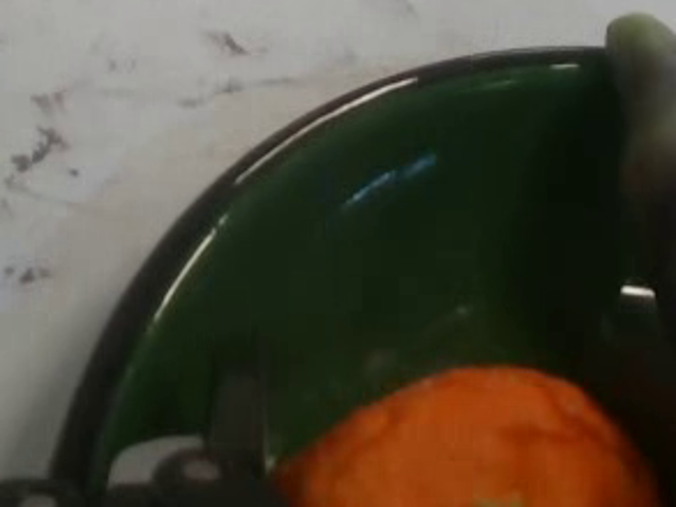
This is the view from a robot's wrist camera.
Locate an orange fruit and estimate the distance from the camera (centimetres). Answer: column 492, row 501, 15.9 cm
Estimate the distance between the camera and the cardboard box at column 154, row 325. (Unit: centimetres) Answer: This photo doesn't show any cardboard box.
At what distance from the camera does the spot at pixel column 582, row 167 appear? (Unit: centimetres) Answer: It's 26.1 cm away.
